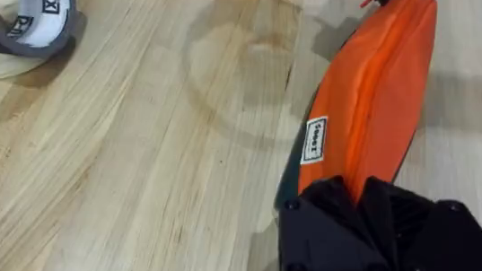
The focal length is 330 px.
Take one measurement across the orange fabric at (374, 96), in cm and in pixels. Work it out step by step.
Actual size ~ 8.4 cm
Opposite edges: (321, 86), (421, 105)
Size in the image = sqrt((421 - 321)**2 + (105 - 86)**2) = 102 px
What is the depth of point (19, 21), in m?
0.28
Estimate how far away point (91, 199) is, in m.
0.24
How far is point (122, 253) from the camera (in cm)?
23.1
